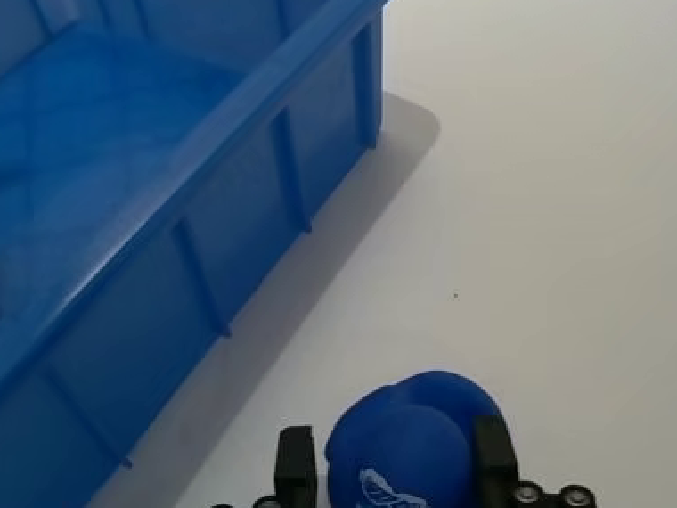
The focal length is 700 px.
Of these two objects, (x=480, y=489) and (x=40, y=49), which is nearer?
(x=480, y=489)

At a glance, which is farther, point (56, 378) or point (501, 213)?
point (501, 213)

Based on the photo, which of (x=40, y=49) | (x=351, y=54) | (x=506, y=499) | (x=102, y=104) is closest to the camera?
(x=506, y=499)

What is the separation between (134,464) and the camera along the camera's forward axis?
0.192 meters

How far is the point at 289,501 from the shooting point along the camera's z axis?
0.151 m

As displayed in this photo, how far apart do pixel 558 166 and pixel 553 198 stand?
1.7 centimetres

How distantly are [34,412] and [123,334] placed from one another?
0.028 m

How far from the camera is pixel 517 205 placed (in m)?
0.248

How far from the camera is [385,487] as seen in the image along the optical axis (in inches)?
6.16

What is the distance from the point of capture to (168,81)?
29.8cm

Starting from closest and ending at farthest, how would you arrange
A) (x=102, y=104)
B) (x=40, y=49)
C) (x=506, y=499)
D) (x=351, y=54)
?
(x=506, y=499) < (x=351, y=54) < (x=102, y=104) < (x=40, y=49)

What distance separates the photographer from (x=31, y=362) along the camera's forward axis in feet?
0.452

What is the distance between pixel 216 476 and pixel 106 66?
0.638 ft

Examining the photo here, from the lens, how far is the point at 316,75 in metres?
0.206

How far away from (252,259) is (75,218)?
0.256 feet

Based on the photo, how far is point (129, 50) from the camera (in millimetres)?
313

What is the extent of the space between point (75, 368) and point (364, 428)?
6.6 centimetres

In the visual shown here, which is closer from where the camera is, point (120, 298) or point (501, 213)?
point (120, 298)

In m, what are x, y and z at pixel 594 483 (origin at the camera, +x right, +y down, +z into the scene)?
(0.068, 0.061, 0.182)

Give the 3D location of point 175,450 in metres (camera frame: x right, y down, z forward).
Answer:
(-0.045, 0.054, 0.194)

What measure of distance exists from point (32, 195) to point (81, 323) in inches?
5.29

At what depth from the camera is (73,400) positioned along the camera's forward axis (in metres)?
0.161

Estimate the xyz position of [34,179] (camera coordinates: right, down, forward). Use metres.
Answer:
(-0.113, -0.028, 0.267)
